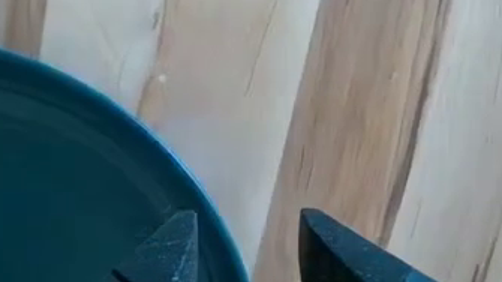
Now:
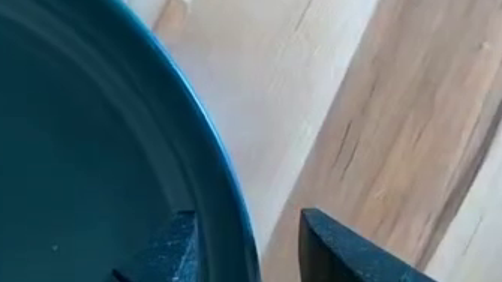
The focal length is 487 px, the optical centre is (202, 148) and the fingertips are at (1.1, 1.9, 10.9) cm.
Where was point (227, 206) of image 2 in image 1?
[214, 237]
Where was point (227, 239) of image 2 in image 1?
[222, 258]
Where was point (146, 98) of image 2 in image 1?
[143, 161]
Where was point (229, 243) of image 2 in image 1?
[225, 267]
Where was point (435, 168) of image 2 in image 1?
[376, 173]
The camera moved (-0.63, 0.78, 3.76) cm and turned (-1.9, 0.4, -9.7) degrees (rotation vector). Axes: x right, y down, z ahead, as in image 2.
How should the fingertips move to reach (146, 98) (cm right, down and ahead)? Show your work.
In image 1: (143, 161)
Lens distortion: small
Without the rotation = (143, 161) rotated by (1.9, -0.4, 9.7) degrees = (140, 135)
Disparity in y = 135 - 98 = 37 px
Pixels from centre = 135 - 148 = -13 px
Depth = (focal length * move down - pixels from centre * move ahead) / disparity = (487 * 0.78 - (-13) * 3.76) / 37 = (379.86 - (-48.88)) / 37 = 428.74 / 37 = 11.6 cm
Right of the camera = (x - centre x) * depth / focal length = (146 - 202) * 11.6 / 487 = -1.3 cm
Down from the camera = (y - centre y) * depth / focal length = (98 - 148) * 11.6 / 487 = -1.2 cm
Offset = (right, down, depth) - fingertips = (-1.3, -1.2, 11.6) - (1.1, 1.9, 10.9) = (-2.4, -3.1, 0.7) cm
Is that point where the fingertips would close? no
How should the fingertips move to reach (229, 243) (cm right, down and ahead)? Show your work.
In image 1: (225, 267)
Lens distortion: small
Without the rotation = (225, 267) rotated by (1.9, -0.4, 9.7) degrees = (203, 252)
Disparity in x = 203 - 229 = -26 px
Pixels from centre = 203 - 202 = 1 px
Depth = (focal length * move right - pixels from centre * move ahead) / disparity = (487 * (-0.63) - 1 * 3.76) / (-26) = (-306.81 - 3.76) / (-26) = -310.57 / (-26) = 11.9 cm
Right of the camera = (x - centre x) * depth / focal length = (229 - 202) * 11.9 / 487 = 0.7 cm
Down from the camera = (y - centre y) * depth / focal length = (243 - 148) * 11.9 / 487 = 2.3 cm
Offset = (right, down, depth) - fingertips = (0.7, 2.3, 11.9) - (1.1, 1.9, 10.9) = (-0.4, 0.4, 1.0) cm
Is that point where the fingertips would close? maybe
